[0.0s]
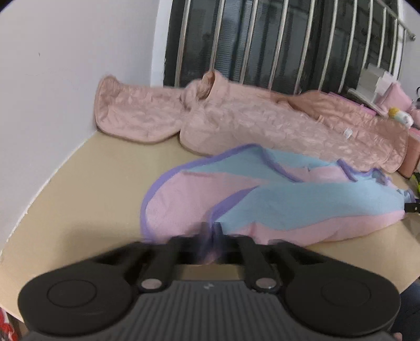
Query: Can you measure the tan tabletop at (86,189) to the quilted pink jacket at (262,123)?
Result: Roughly 40.3 cm
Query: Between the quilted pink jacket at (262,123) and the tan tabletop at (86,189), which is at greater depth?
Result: The quilted pink jacket
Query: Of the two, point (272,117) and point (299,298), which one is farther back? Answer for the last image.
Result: Point (272,117)
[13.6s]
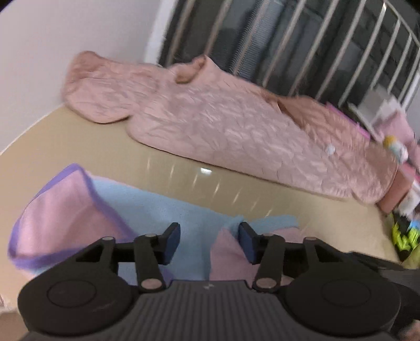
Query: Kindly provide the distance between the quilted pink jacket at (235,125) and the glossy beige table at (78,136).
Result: Roughly 31.5 cm
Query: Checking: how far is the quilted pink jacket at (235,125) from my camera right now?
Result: Roughly 42.1 cm
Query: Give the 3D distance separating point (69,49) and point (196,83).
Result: Roughly 41.1 cm
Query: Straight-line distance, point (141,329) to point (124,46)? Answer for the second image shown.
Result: Roughly 67.5 cm
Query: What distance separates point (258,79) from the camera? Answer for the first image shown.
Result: Roughly 74.8 cm
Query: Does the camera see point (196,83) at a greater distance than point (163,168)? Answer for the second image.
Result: Yes
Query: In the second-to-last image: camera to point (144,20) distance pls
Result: Roughly 47.9 cm
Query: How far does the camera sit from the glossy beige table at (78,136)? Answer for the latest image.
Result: Roughly 24.7 cm
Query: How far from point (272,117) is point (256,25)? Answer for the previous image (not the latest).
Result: Roughly 46.1 cm
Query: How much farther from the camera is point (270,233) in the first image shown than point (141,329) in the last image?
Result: 13.3 cm
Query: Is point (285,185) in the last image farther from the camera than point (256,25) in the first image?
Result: No
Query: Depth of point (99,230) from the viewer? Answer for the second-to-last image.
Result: Roughly 15.9 cm
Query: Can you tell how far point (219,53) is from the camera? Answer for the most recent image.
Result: Roughly 65.1 cm
